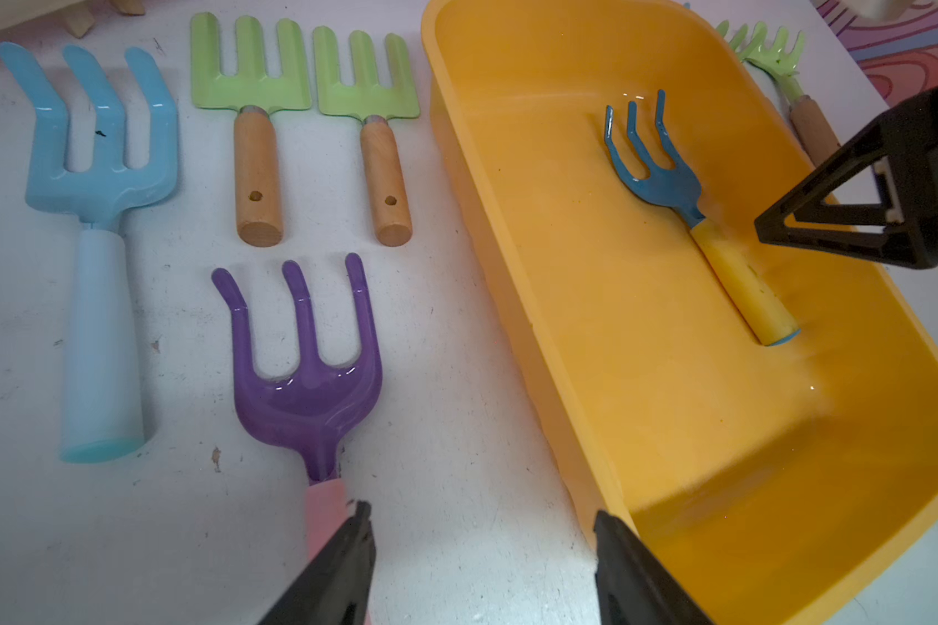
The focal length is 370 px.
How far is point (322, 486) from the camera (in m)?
0.17
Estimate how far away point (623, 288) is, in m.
0.27
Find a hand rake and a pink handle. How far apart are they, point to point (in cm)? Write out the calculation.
Hand rake: pixel (110, 188), depth ~ 19.8 cm
Pink handle: pixel (325, 495), depth ~ 16.7 cm
Gap in the image plane ~ 19.0 cm
Depth gap = 19.8 - 16.7 = 3.1 cm
Straight-line distance = sqrt(gap in the image plane**2 + depth gap**2) = sqrt(19.0**2 + 3.1**2) = 19.3 cm
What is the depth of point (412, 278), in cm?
23.1
